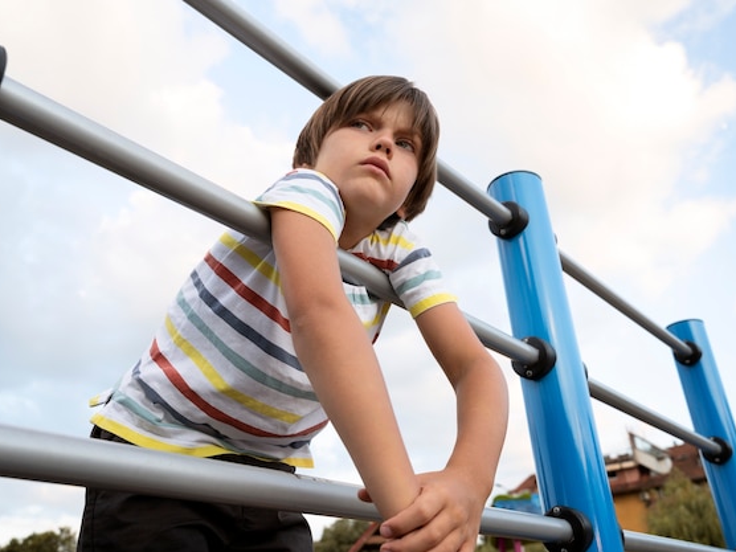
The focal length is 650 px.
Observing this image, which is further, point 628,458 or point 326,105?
point 628,458

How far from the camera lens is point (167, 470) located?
452 millimetres

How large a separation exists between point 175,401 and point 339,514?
0.70 feet

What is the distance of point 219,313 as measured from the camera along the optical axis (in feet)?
2.26

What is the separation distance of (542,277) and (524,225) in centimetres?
10

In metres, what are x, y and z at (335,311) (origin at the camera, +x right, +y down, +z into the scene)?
(-0.03, 0.03, 0.51)

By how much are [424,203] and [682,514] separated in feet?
45.7

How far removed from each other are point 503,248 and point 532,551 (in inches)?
647

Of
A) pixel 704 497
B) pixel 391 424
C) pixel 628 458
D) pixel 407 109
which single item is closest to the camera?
pixel 391 424

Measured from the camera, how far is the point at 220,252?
0.72m

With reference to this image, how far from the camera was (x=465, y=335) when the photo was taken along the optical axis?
0.71 meters

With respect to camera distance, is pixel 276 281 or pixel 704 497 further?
pixel 704 497

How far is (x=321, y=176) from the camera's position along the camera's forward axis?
0.65 metres

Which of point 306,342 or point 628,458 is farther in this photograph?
point 628,458

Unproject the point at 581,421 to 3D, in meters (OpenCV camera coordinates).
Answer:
(0.31, 0.21, 0.94)

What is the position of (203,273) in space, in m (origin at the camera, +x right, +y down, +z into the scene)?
(-0.18, 0.00, 0.73)

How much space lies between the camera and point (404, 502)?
44cm

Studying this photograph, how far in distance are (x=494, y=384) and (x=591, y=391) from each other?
0.57 metres

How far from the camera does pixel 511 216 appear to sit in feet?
3.60

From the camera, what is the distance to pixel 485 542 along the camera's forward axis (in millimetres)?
14961

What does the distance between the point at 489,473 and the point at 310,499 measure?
0.15 m

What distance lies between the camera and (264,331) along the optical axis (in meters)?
0.68

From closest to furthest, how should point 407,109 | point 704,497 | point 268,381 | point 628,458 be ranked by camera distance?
point 268,381
point 407,109
point 704,497
point 628,458
